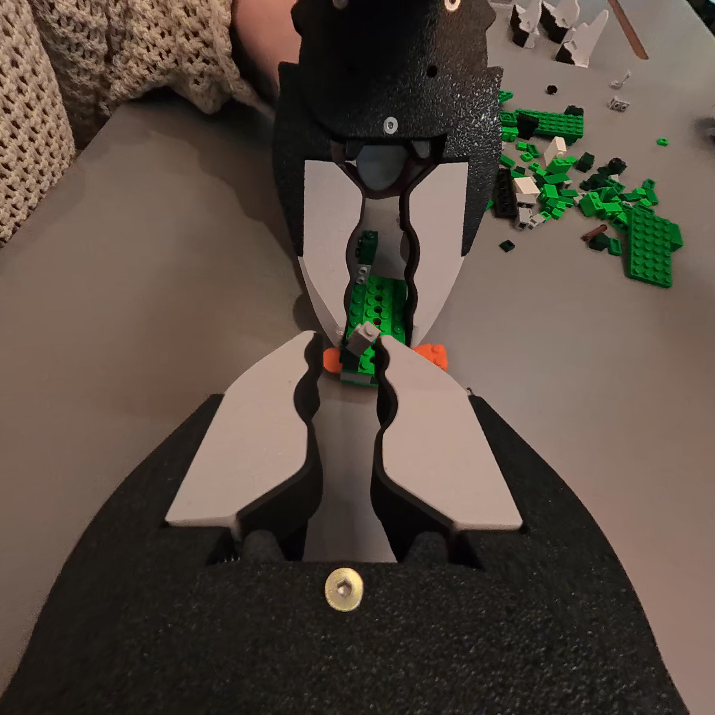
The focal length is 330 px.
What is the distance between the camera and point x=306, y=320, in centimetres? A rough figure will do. around 20 centimetres
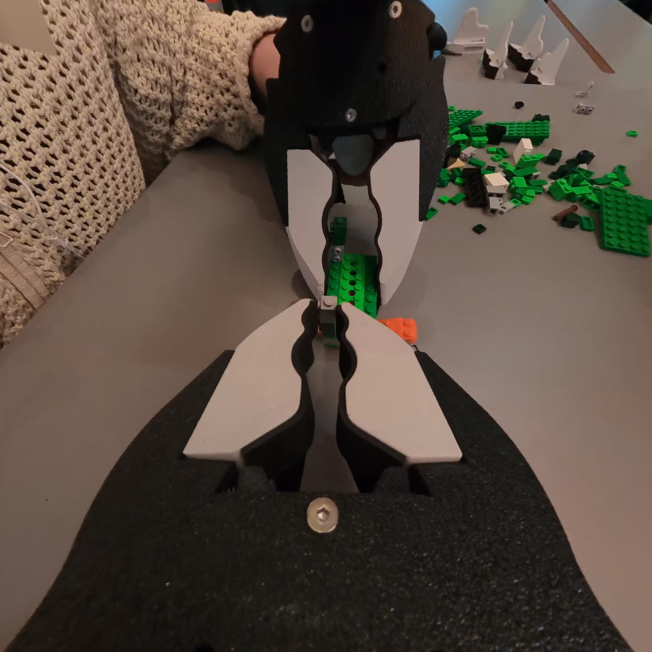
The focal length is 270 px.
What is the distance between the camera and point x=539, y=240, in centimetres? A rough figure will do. around 23 centimetres
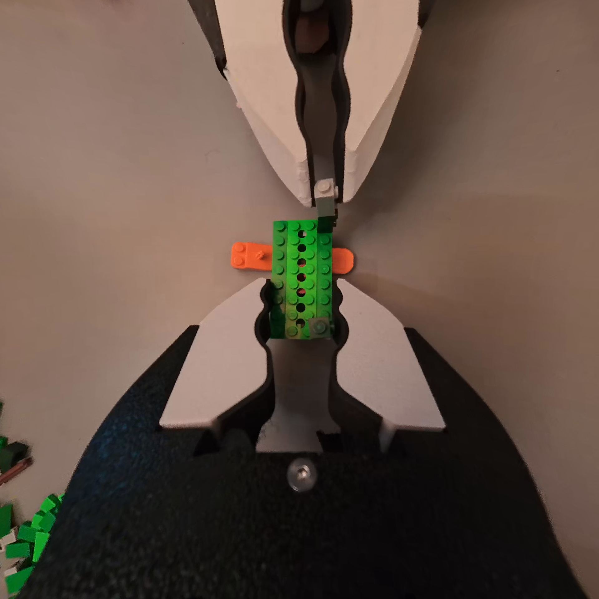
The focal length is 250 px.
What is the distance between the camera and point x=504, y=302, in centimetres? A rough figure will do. around 14 centimetres
